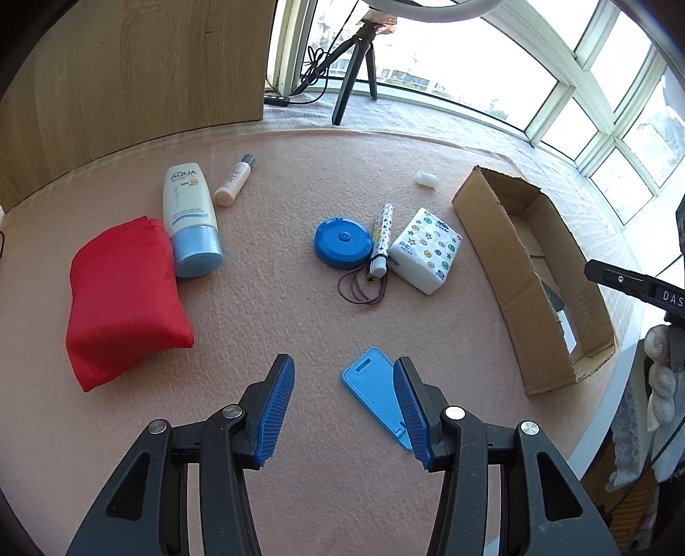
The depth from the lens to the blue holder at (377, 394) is 17.7 cm.
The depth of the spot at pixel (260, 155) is 27.7 cm.
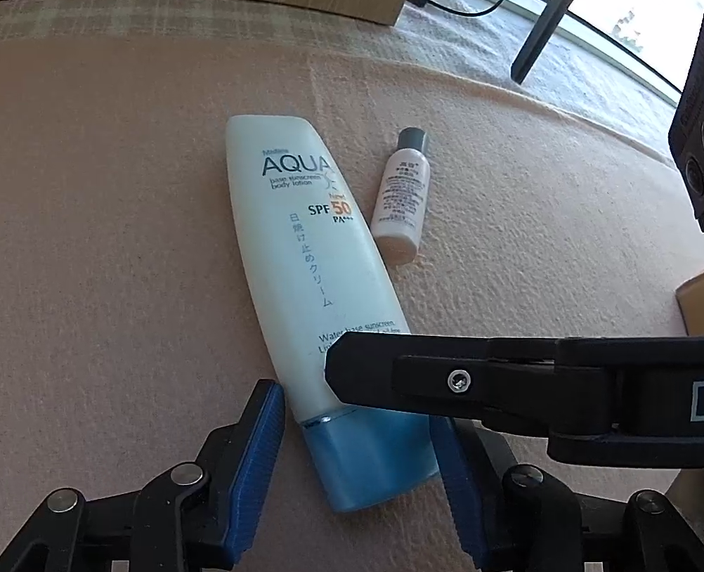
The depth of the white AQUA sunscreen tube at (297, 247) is 13.2 cm.
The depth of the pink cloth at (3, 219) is 12.1 cm.
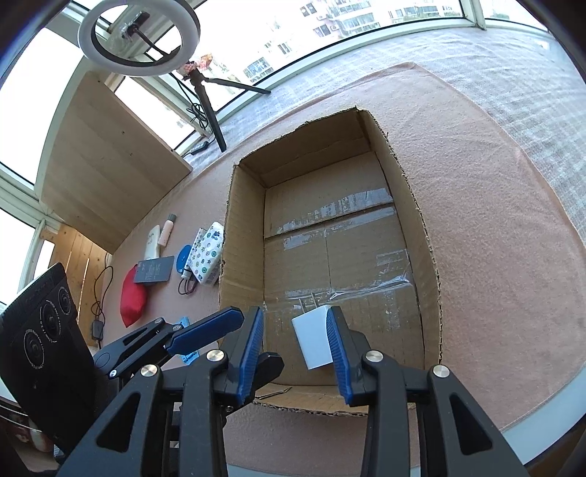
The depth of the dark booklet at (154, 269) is 38.2 cm.
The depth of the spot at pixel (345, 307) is 19.6 cm.
